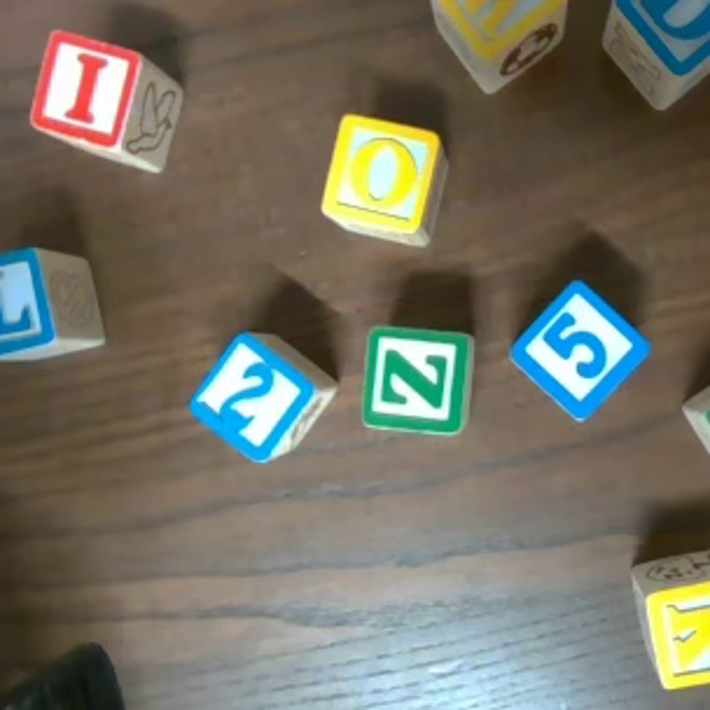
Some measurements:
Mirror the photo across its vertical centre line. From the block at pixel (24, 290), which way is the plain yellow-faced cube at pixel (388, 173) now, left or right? Left.
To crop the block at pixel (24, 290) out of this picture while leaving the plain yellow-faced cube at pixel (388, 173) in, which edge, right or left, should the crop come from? Left.
